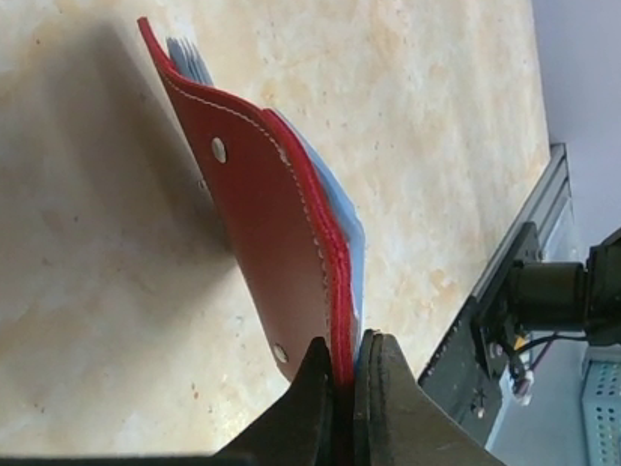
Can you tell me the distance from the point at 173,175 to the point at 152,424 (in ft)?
0.297

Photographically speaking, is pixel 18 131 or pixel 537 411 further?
pixel 537 411

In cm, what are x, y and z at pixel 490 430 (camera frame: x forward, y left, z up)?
(52.4, -15.1, -16.5)

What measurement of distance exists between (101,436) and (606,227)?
30.59 inches

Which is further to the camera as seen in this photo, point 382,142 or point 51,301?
point 382,142

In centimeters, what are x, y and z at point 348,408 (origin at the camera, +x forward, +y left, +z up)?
(10.5, -0.6, -2.9)

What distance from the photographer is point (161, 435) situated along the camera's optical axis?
0.769 ft

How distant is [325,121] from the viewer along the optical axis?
0.337 meters

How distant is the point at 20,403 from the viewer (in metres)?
0.190

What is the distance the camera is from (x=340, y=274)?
0.109 m

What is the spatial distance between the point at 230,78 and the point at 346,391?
0.192 metres

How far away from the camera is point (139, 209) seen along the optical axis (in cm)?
23.1

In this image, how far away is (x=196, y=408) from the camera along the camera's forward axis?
250 millimetres

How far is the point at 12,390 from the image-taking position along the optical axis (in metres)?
0.189

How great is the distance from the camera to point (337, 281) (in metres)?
0.109

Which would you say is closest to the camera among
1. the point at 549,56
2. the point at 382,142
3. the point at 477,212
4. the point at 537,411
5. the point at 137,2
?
the point at 137,2

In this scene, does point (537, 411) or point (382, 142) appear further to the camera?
point (537, 411)

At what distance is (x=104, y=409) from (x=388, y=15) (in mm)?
293

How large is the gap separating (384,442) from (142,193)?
0.168 metres

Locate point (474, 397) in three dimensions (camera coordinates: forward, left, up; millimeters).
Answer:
(496, -129, -129)

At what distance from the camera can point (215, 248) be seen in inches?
10.37

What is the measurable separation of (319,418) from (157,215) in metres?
0.157

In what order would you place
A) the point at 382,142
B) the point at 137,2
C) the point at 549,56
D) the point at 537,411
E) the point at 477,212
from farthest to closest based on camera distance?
the point at 549,56 → the point at 537,411 → the point at 477,212 → the point at 382,142 → the point at 137,2
